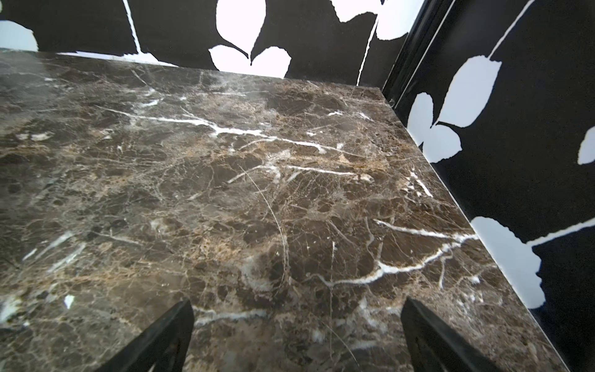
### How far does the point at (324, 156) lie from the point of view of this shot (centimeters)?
26.7

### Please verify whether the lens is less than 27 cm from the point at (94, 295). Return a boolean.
True

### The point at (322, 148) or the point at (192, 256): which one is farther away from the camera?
point at (322, 148)

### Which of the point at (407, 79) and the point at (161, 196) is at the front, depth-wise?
point at (161, 196)

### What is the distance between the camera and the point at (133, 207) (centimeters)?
18.5

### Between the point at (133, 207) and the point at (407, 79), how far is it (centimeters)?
48.5

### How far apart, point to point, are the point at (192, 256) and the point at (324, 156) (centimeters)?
18.0

